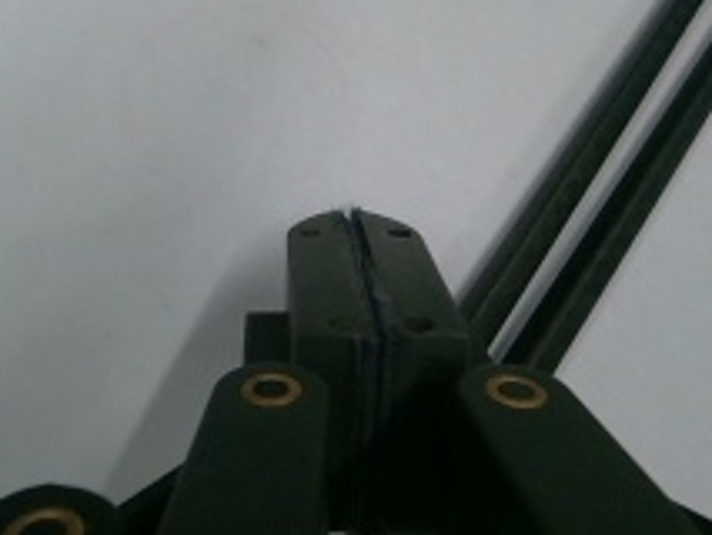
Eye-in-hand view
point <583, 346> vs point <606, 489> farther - Point <583, 346>
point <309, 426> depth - 0.064 meters
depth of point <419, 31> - 0.130 meters
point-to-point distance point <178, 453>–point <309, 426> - 0.044 meters
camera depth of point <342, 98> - 0.123 meters
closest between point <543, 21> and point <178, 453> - Point <178, 453>
